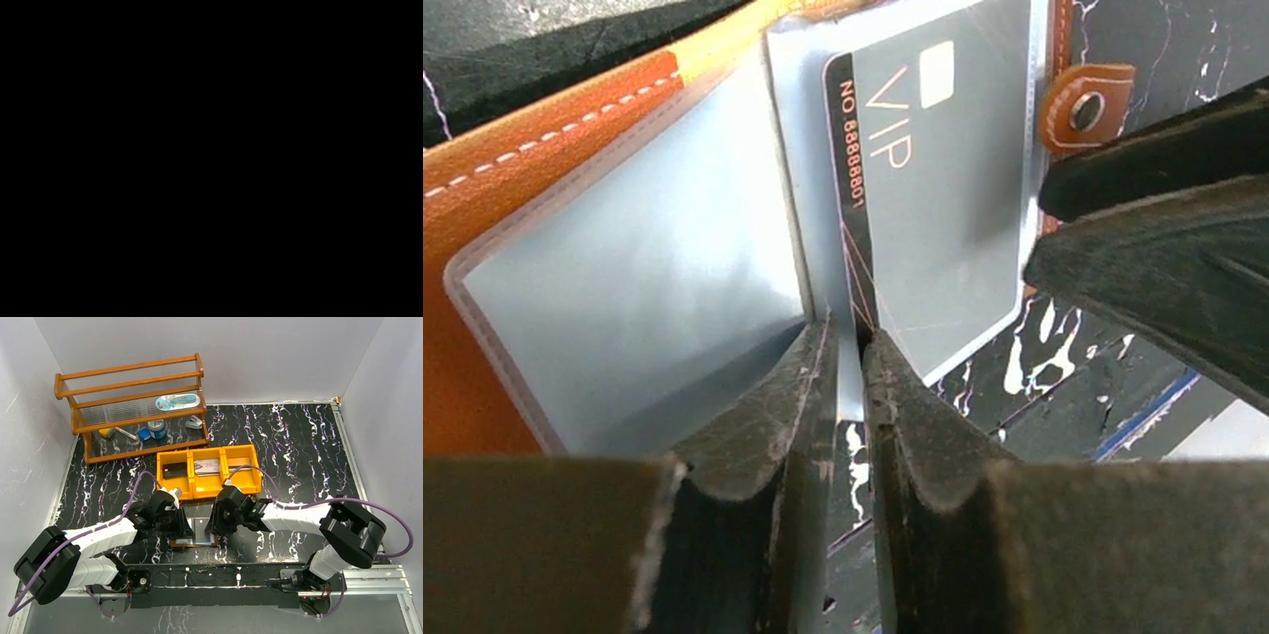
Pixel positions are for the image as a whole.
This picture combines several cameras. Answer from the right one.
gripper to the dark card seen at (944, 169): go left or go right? Right
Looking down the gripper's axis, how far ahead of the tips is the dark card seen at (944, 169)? 0.9 inches
